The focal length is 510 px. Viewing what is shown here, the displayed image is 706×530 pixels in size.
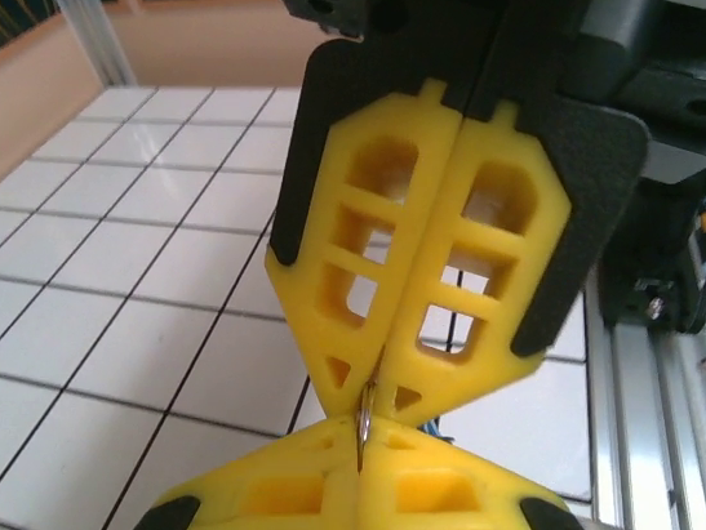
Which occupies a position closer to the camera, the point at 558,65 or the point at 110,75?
the point at 558,65

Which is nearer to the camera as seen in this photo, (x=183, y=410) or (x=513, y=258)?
(x=513, y=258)

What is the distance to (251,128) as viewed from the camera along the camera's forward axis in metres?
0.663

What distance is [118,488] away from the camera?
0.352 metres

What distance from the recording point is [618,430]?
33.9cm

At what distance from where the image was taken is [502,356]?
0.086m

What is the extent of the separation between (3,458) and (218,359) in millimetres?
172

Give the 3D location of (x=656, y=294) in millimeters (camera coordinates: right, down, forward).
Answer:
(231, 23, 389)

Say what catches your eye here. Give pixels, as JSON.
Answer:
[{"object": "keyring", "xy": [362, 412]}]

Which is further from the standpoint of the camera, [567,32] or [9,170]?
[9,170]

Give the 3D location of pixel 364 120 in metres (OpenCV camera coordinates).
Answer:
(0.002, -0.023, 0.082)

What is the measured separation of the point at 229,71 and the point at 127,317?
1.616ft

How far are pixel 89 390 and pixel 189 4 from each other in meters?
0.590

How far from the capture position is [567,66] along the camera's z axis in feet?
0.237

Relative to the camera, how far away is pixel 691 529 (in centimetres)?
29.4

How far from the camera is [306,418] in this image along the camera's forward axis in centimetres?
37.0

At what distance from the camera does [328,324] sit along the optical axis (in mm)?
92
